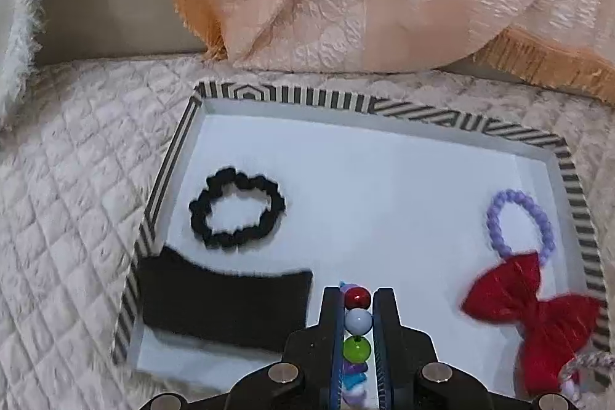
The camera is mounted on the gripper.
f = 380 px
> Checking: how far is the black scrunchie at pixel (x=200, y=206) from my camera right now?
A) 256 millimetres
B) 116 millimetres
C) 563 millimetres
A
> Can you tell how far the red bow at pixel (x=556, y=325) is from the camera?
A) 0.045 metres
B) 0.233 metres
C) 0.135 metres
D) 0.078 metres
B
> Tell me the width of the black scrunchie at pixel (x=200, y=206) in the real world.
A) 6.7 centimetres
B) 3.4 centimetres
A
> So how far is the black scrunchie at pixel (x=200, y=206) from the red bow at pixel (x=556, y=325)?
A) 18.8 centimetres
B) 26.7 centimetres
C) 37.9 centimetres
B
